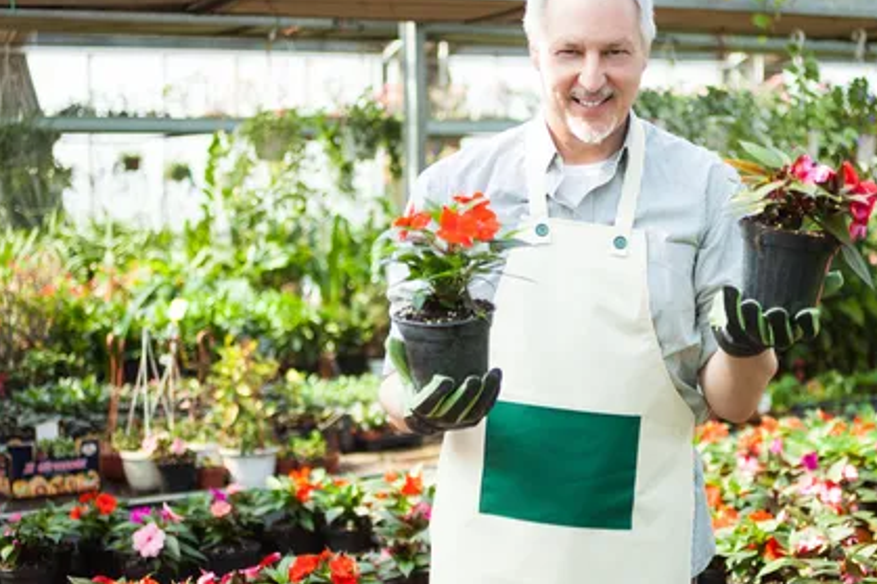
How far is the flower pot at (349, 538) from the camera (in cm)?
440.2
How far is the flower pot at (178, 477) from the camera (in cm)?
567.2
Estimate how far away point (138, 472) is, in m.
5.719
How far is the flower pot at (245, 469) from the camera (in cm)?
573.8
